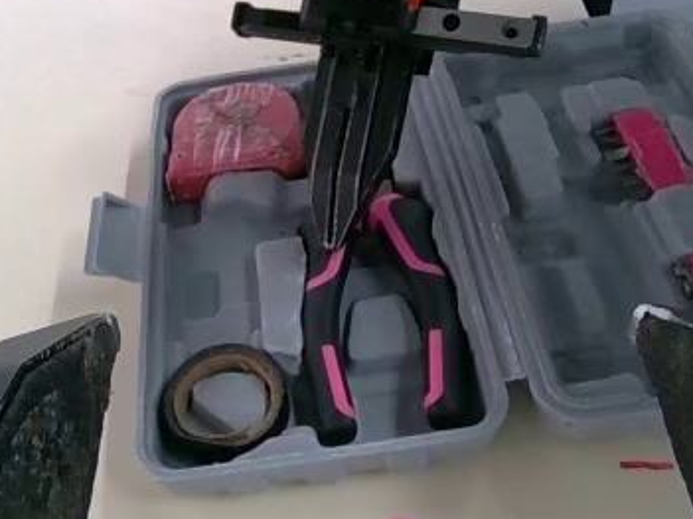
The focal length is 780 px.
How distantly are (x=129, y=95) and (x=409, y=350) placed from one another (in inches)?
8.48

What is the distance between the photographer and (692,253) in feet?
0.89

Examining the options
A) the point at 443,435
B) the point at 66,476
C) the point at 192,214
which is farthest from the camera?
the point at 192,214

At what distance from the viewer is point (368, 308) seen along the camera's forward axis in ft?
0.91

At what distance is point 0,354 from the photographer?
0.254 ft

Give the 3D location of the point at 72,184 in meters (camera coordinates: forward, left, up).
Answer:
(0.356, 0.128, 0.035)

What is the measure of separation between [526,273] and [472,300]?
3.3 centimetres

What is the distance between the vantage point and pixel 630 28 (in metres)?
0.35

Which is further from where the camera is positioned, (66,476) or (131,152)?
(131,152)

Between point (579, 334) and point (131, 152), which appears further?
point (131, 152)

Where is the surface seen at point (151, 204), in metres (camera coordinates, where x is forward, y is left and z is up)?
(0.302, 0.077, 0.021)

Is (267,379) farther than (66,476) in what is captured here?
Yes

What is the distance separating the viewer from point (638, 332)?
107mm

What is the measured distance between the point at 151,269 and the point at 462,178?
12.3cm

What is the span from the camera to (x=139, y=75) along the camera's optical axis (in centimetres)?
39.9

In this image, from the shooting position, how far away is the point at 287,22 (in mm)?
265

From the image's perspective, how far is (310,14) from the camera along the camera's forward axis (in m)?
0.26

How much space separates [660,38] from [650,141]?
66 millimetres

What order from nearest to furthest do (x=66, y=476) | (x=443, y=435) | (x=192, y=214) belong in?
(x=66, y=476), (x=443, y=435), (x=192, y=214)

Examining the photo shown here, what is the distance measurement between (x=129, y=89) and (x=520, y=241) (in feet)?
0.71

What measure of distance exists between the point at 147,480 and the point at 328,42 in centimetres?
16.1

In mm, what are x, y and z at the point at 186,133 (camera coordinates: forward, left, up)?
(327, 68, 54)

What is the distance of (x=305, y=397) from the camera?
25.4cm
